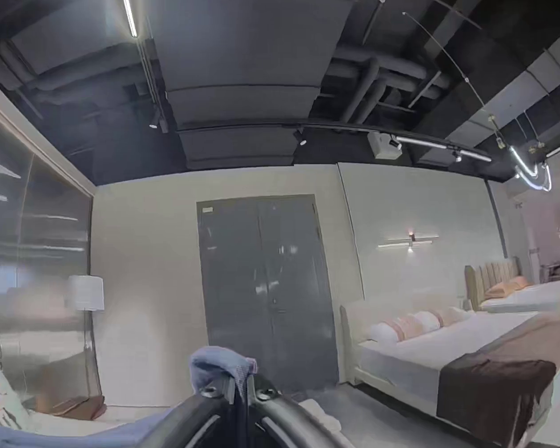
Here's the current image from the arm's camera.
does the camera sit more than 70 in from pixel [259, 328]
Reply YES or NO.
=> YES
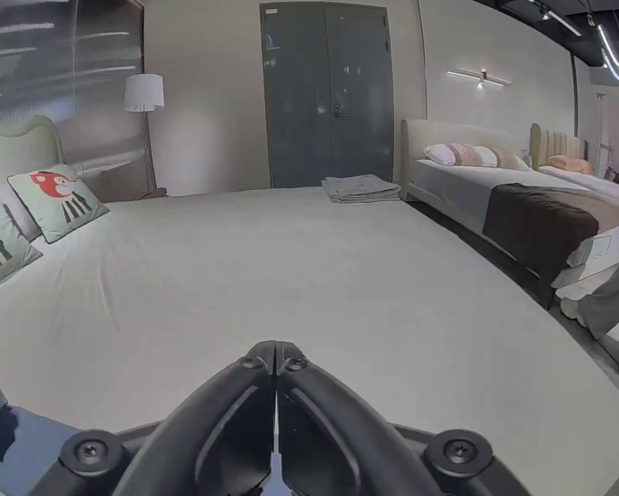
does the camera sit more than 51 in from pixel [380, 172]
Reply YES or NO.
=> YES
